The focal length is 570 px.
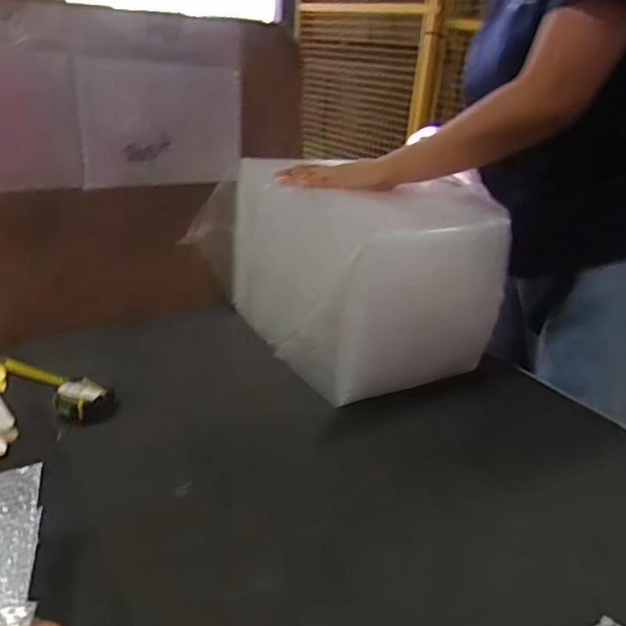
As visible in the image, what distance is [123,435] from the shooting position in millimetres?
652

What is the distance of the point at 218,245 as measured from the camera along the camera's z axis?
931mm

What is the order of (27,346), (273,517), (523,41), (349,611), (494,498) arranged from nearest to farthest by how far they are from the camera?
1. (349,611)
2. (273,517)
3. (523,41)
4. (27,346)
5. (494,498)

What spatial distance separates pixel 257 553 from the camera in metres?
0.529

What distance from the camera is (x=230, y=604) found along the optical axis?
19.19 inches

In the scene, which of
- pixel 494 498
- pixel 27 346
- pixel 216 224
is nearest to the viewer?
pixel 27 346

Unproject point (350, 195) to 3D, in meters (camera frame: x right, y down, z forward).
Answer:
(0.051, -0.158, 0.766)

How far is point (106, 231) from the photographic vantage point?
0.850m

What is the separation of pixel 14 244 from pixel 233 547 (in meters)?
0.535

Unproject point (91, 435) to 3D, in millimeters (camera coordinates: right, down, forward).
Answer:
(-253, 141, 653)

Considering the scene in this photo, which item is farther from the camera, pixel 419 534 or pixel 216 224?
pixel 216 224

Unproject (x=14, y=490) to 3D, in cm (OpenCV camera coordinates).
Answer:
(-24.1, 14.3, 46.0)

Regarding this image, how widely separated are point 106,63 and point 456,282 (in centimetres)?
54.5

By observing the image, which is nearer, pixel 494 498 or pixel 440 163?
pixel 440 163

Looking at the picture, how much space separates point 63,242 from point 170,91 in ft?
0.873

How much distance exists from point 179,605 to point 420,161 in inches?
21.83

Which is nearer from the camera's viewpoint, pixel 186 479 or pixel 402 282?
pixel 186 479

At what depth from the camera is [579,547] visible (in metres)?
0.901

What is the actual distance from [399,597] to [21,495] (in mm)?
327

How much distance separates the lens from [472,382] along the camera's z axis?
983mm

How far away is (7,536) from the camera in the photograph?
430 mm

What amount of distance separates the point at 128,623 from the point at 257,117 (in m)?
1.328

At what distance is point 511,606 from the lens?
46.1cm
